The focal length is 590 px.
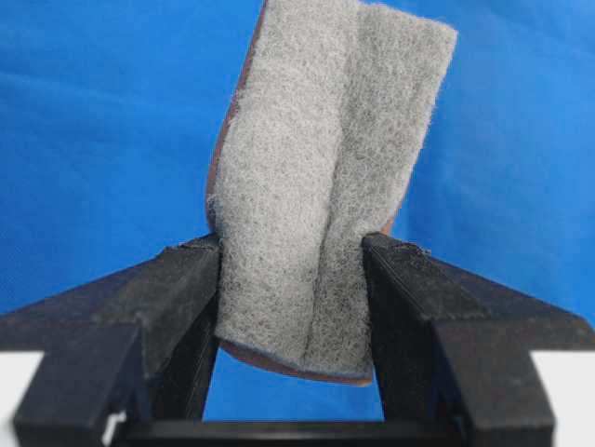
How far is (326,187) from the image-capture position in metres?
0.149

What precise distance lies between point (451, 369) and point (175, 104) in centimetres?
28.4

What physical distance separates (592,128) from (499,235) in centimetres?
10.7

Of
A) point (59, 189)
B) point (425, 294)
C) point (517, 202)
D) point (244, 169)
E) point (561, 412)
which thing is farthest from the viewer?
point (517, 202)

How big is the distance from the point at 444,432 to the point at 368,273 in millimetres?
69

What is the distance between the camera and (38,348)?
87mm

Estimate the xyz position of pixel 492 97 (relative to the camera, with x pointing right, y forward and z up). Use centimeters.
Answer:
(13.1, 37.6, 7.8)

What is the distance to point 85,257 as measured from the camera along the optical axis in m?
0.304

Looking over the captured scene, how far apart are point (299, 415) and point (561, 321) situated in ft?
0.722

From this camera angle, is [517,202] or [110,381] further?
[517,202]

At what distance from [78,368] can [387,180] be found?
0.092 m

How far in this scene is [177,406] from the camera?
115 millimetres

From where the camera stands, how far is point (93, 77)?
1.106ft

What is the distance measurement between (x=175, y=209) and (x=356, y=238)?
7.39 inches

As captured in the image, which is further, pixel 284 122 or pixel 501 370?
pixel 284 122

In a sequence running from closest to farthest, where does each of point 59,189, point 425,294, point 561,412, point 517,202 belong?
point 561,412, point 425,294, point 59,189, point 517,202

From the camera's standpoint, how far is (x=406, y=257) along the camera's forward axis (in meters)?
0.130

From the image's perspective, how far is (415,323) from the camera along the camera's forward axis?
0.102 meters

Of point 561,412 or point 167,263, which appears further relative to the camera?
point 167,263

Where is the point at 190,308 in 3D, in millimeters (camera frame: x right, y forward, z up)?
(-19, 114, -17)

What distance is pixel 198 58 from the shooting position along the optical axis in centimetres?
35.2

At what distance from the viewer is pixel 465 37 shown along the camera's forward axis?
1.272 ft

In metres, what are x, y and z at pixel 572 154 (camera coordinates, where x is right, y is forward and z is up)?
(0.180, 0.371, 0.041)
